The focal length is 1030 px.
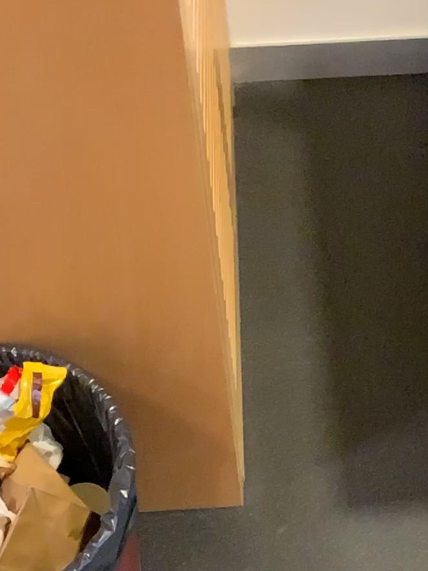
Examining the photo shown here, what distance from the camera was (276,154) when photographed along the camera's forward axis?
2.01 m

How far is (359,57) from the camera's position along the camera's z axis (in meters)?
2.13

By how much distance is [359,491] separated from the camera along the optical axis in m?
1.46

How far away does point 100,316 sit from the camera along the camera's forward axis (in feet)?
3.90

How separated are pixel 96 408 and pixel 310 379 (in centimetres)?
51

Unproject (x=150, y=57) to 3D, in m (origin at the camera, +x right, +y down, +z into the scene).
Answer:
(-0.06, -0.20, 0.94)

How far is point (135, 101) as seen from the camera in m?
0.98

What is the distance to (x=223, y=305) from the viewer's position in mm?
1197

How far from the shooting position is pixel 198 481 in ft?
4.69

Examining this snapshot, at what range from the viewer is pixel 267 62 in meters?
2.15

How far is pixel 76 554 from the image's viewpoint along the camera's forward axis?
1.11m

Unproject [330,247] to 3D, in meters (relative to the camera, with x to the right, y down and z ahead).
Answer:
(0.20, -0.07, 1.82)

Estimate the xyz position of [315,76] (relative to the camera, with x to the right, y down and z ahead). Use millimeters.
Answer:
(209, -425, 2152)
